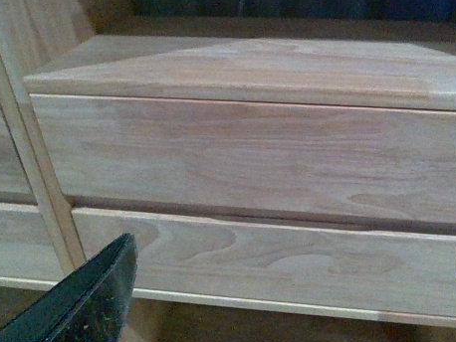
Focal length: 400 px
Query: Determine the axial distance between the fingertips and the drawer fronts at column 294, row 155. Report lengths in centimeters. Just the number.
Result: 28.0
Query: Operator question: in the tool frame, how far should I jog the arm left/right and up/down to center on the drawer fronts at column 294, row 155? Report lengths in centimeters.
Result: 2.3 right and 13.1 down
